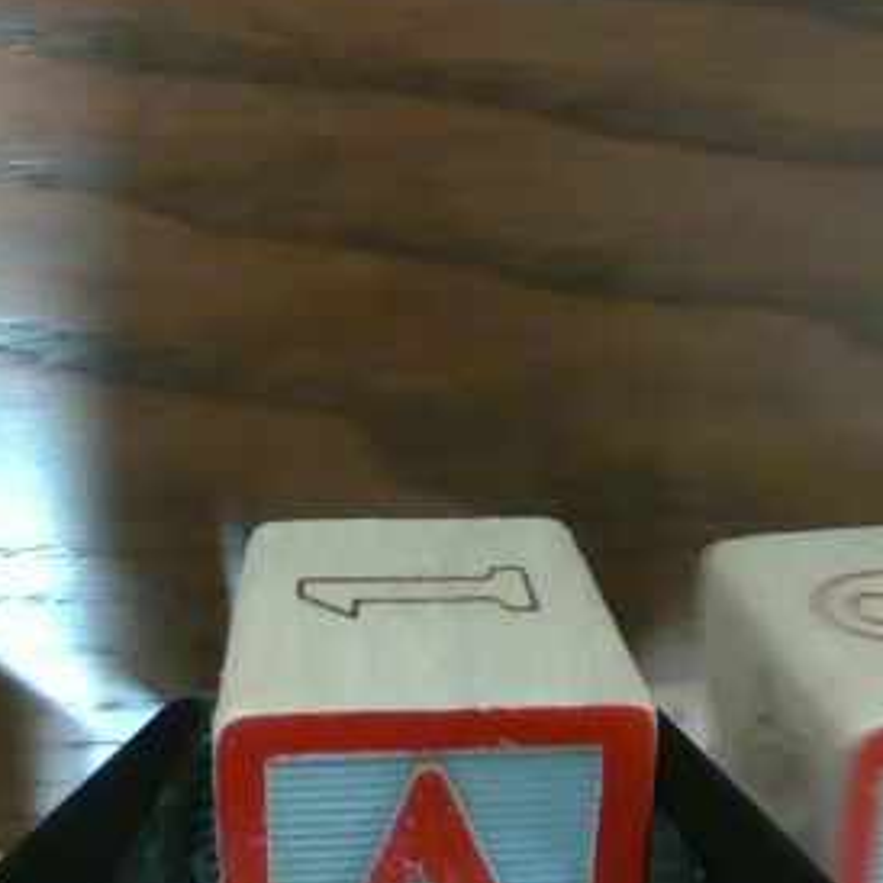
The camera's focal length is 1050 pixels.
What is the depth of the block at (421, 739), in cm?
7.2
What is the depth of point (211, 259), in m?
0.088
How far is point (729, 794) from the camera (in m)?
0.073
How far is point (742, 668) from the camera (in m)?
0.091
